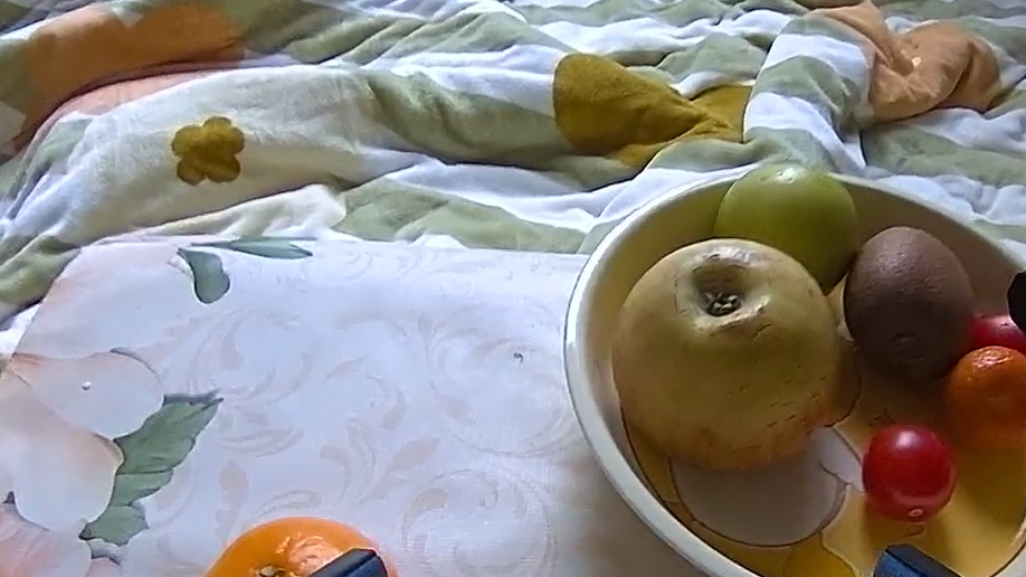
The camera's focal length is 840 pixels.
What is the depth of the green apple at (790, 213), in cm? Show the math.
Actual span ≈ 5.0 cm
Edges: (732, 185), (856, 245)
Apparent span = √((856 - 732)² + (245 - 185)²) = 138 px
Distance from the camera = focal length · actual span / apparent span = 840 · 5.0 / 138 = 30.4 cm
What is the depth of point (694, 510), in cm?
25.6
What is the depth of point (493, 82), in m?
0.673
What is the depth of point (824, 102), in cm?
69.3
